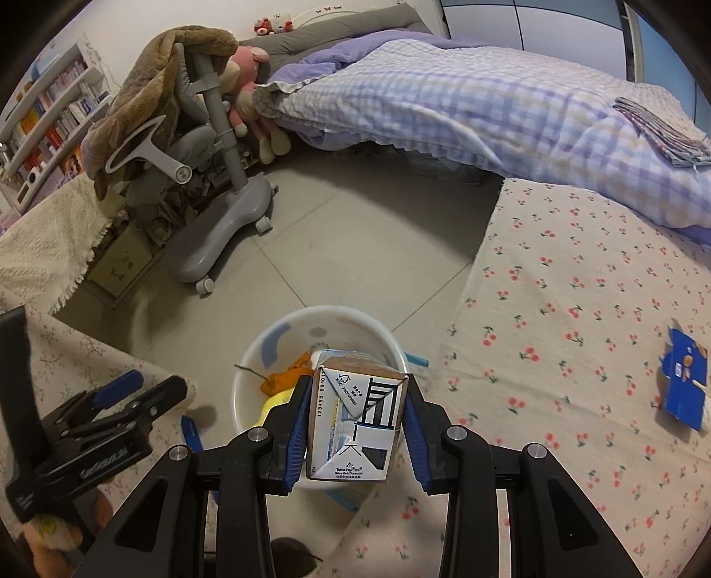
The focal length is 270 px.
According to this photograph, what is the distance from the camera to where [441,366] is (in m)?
0.23

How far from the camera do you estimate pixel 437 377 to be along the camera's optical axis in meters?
0.22

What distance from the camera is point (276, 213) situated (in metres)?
1.04

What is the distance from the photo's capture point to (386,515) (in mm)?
167

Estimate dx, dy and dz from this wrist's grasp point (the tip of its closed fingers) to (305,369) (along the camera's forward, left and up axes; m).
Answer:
(0.178, 0.061, -0.028)

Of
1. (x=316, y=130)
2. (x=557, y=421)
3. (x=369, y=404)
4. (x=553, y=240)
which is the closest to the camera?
(x=369, y=404)

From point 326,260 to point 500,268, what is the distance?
1.965 ft

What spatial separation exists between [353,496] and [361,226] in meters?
0.74

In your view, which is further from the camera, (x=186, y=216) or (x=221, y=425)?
(x=186, y=216)

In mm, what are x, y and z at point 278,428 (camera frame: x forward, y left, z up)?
(78, 25, -36)

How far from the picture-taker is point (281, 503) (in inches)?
18.08

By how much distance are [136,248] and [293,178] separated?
3.181 feet

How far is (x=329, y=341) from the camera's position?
339mm

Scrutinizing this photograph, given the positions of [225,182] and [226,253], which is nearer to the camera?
[226,253]

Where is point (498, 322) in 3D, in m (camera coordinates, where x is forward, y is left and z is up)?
(0.223, -0.126, -0.008)

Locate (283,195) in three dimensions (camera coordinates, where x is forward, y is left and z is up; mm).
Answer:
(1117, 333, 528)

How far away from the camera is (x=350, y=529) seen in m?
0.17

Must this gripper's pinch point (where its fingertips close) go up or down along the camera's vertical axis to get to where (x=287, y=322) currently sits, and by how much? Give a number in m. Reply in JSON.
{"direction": "up", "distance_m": 0.026}

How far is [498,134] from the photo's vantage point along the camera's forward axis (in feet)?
1.24

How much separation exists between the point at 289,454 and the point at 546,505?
0.233 feet

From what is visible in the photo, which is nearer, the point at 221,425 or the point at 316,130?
the point at 221,425

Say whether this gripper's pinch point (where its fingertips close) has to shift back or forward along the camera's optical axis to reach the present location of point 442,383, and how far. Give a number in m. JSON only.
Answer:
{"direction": "forward", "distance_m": 0.086}

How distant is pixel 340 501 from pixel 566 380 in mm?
334

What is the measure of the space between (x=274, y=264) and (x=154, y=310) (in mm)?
658

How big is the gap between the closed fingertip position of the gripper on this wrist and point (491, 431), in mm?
121

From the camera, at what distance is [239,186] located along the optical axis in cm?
101.8

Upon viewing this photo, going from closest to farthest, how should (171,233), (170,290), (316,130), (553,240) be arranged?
(553,240), (316,130), (170,290), (171,233)
